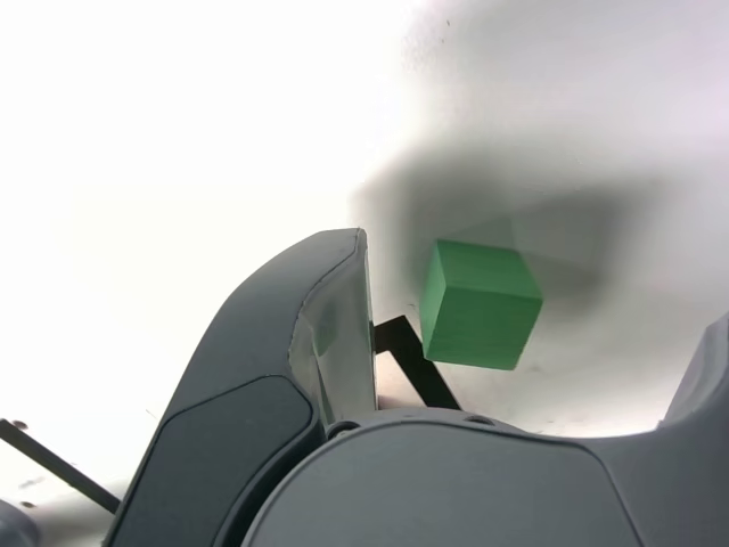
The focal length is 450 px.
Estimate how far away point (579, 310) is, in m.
0.222
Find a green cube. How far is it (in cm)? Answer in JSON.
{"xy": [478, 305], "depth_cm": 17.4}
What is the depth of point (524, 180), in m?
0.188
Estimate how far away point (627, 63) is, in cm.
16.2
